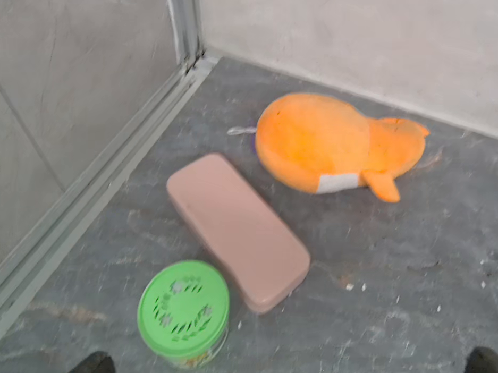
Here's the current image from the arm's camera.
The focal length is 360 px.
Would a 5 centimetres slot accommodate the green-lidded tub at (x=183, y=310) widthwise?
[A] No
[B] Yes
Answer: A
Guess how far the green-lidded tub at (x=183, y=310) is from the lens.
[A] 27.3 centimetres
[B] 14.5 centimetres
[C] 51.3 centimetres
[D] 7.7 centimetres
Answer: A
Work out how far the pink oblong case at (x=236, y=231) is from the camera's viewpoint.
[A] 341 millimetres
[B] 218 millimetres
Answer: A
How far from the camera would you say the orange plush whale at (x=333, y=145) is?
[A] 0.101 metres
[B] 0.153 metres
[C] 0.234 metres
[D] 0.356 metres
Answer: D
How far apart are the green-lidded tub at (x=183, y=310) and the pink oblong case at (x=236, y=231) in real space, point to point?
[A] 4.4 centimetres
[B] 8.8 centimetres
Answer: B
